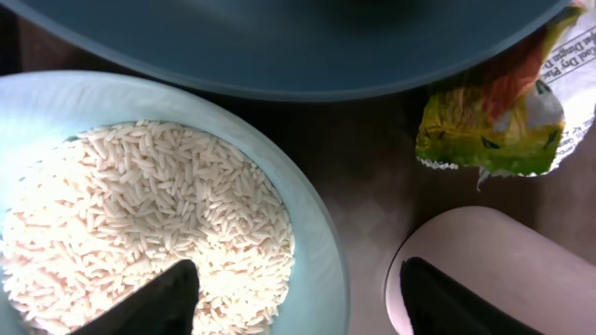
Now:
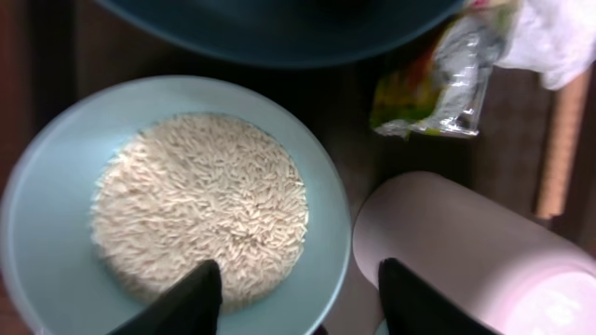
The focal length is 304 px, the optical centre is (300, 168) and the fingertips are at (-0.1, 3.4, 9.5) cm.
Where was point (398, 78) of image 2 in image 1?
[463, 98]
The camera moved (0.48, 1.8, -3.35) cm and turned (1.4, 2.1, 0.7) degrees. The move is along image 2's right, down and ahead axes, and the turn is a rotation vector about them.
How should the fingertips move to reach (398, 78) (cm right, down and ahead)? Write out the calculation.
Match in image 1: (463, 98)
Lens distortion: small
With the camera's turn undone = (463, 98) rotated by (-1.4, -2.1, -0.7) degrees = (447, 105)
Parallax in x = 447 − 398 = 49 px
Pixels from centre = 447 − 300 = 147 px
Depth = (focal length × move right − pixels from centre × move ahead) / parallax = (304 × 0.48 − 147 × (-3.35)) / 49 = (145.92 − (-492.45)) / 49 = 638.37 / 49 = 13.0 cm
Right of the camera = (x − centre x) × depth / focal length = (398 − 300) × 13.0 / 304 = 4.2 cm
Down from the camera = (y − centre y) × depth / focal length = (78 − 168) × 13.0 / 304 = -3.8 cm
From the fingertips = (right, down, depth) − fingertips = (4.2, -3.8, 13.0) − (-0.1, 3.4, 9.5) = (4.3, -7.2, 3.5) cm
If I closed now, would that point be between the fingertips? no
